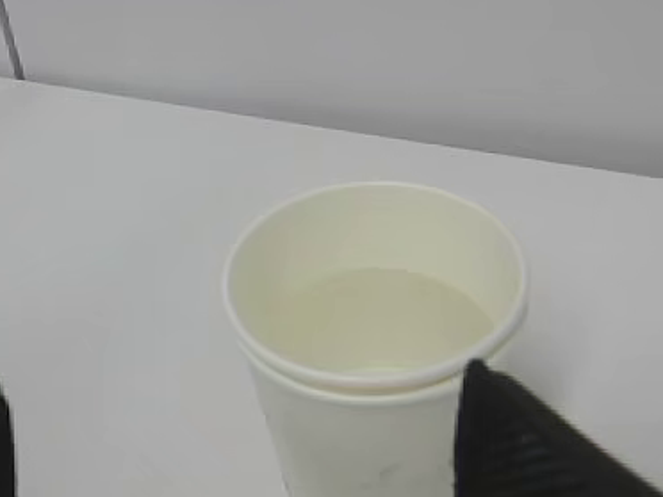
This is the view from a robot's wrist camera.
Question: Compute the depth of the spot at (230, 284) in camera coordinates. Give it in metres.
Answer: ~0.211 m

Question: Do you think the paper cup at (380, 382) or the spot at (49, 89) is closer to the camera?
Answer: the paper cup at (380, 382)

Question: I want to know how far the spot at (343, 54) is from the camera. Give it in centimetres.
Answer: ~42.8 cm

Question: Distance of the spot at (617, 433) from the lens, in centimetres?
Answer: ~27.1 cm

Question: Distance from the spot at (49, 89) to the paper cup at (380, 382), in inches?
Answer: ~15.2 in

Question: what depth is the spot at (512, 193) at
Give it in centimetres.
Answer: ~37.9 cm

